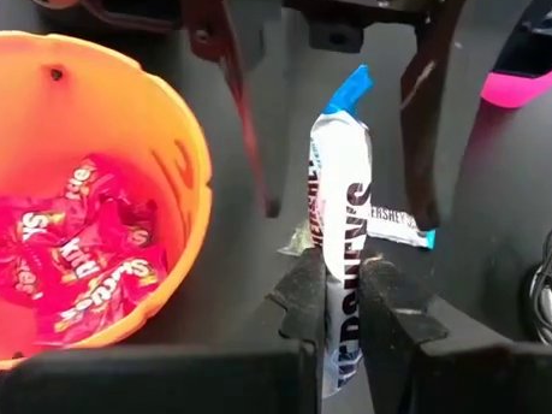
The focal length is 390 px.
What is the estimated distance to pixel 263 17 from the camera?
4.77 inches

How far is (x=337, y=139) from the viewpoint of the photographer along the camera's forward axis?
0.310 feet

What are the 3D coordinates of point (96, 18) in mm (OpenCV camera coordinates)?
(-160, -169, 358)

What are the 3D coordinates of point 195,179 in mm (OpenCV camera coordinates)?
(-45, -16, 226)

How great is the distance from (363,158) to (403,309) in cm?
3.9

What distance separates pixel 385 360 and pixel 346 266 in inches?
0.99

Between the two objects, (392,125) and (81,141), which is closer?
(81,141)

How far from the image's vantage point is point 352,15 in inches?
5.79

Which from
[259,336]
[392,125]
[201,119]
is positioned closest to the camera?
[259,336]

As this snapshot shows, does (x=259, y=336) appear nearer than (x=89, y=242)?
Yes

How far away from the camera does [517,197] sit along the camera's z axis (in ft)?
1.391

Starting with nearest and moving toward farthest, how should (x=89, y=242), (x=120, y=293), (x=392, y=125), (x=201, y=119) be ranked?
(x=120, y=293) → (x=89, y=242) → (x=201, y=119) → (x=392, y=125)

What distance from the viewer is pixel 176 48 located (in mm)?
403

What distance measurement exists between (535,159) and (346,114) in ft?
1.530

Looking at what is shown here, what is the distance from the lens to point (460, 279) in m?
0.366

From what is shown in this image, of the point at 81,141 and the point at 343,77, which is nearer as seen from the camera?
the point at 81,141

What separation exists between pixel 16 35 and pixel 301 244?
0.238m

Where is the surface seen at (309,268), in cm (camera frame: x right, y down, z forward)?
(0.8, 1.4, 9.0)

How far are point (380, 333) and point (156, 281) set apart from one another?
18.7cm

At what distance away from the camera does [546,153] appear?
0.464 m

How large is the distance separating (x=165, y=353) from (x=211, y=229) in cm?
30.1

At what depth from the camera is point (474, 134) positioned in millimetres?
450

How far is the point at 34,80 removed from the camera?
24.0 cm
